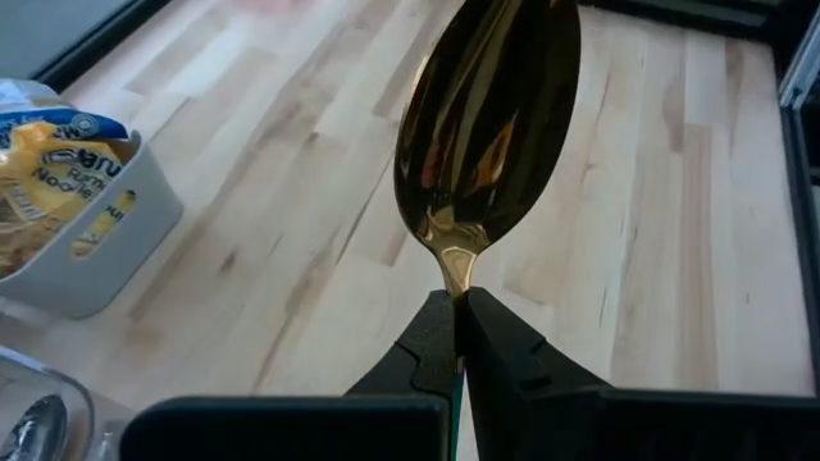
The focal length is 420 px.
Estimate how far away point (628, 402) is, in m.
0.035
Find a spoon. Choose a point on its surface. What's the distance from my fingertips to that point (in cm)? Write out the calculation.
Where the fingertips would meet: at (452, 307), depth ≈ 11.0 cm
Spoon: at (484, 123), depth ≈ 10.4 cm
Ahead = object depth − fingertip depth = 10.4 − 11.0 = -0.6 cm
Right of the fingertips ≈ 0.8 cm
Down from the fingertips ≈ -4.7 cm
Distance = √(ahead² + right² + down²) = √((-0.6)² + 0.8² + (-4.7)²) = 4.8 cm
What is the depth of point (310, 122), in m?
0.420
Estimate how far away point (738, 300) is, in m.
0.329
